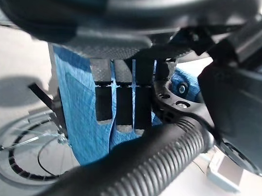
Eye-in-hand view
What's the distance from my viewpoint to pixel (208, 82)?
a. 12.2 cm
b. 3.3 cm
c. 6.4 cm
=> c.
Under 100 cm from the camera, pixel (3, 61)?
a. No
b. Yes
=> b.
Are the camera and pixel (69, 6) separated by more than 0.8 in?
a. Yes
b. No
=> a.
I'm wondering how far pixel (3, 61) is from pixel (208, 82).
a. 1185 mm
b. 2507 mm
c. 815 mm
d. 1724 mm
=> c.
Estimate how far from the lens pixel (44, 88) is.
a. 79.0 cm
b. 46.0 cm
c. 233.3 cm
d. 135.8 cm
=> a.
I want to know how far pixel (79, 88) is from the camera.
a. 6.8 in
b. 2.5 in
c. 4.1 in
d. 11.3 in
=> d.
